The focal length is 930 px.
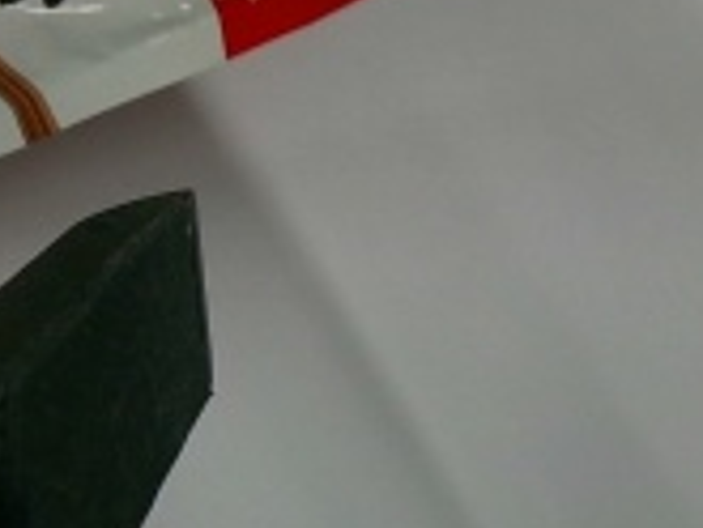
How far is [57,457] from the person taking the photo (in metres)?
0.07

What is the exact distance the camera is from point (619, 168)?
24.3cm

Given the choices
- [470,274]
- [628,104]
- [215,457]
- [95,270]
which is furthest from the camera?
[628,104]

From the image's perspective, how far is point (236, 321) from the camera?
218mm

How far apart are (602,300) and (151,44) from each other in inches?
4.98

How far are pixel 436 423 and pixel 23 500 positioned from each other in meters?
0.15

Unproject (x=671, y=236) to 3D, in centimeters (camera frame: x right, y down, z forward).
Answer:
(8.5, -0.7, 23.7)

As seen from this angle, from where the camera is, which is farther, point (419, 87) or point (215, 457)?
point (419, 87)

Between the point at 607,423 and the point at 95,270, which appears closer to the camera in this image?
the point at 95,270

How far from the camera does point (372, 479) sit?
208mm

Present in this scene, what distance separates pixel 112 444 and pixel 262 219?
14.8 centimetres

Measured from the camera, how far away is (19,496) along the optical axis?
0.07 meters

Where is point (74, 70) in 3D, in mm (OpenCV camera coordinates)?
(-47, -34, 166)

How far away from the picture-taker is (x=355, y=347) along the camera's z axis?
0.717 feet

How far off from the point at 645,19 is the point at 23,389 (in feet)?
0.78

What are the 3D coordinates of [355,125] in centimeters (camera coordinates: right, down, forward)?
(0.2, -3.6, 24.0)

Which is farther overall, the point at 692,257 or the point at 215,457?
the point at 692,257

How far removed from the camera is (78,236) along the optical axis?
0.09 meters

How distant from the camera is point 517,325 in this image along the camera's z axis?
224 millimetres

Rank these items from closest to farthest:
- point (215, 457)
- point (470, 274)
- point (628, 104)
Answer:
point (215, 457) < point (470, 274) < point (628, 104)

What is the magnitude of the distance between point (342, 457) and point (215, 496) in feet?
0.09

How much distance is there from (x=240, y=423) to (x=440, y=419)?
1.74 inches

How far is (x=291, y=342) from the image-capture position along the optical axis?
21.8 cm
